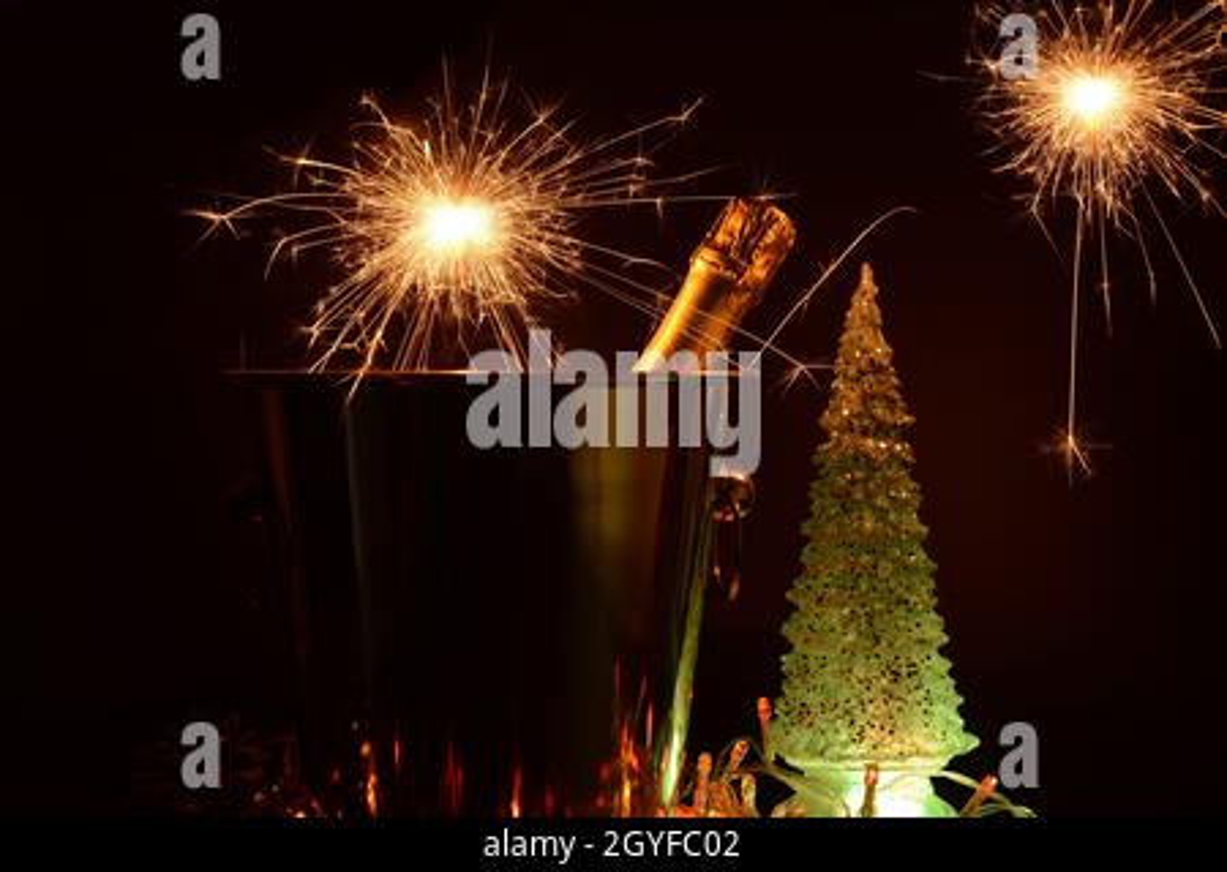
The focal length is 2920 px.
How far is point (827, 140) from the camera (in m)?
1.457
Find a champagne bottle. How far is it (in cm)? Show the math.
Position in the image: (723, 282)
Edge pixels: (650, 371), (775, 208)
Size in the image = √((775 − 650)² + (371 − 208)²) = 205 px
Physical size ≈ 8.9 cm
Distance = focal length × physical size ÷ size in the image = 2920 × 8.9 ÷ 205 = 126.8 cm
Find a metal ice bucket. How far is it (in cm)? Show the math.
Position in the image: (483, 603)
Edge pixels: (249, 380), (674, 777)
Size in the image = √((674 − 249)² + (777 − 380)²) = 582 px
Physical size ≈ 23.2 cm
Distance = focal length × physical size ÷ size in the image = 2920 × 23.2 ÷ 582 = 116.4 cm
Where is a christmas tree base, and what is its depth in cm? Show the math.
Position in the image: (882, 799)
Edge pixels: (797, 791), (955, 810)
Size in the image = √((955 − 797)² + (810 − 791)²) = 159 px
Physical size ≈ 6.7 cm
Distance = focal length × physical size ÷ size in the image = 2920 × 6.7 ÷ 159 = 123.0 cm
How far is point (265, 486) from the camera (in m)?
1.188
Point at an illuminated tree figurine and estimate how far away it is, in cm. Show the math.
Position in the image: (865, 606)
Edge pixels: (865, 268), (871, 813)
Size in the image = √((871 − 865)² + (813 − 268)²) = 545 px
Physical size ≈ 23.1 cm
Distance = focal length × physical size ÷ size in the image = 2920 × 23.1 ÷ 545 = 123.8 cm
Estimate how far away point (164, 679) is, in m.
1.480
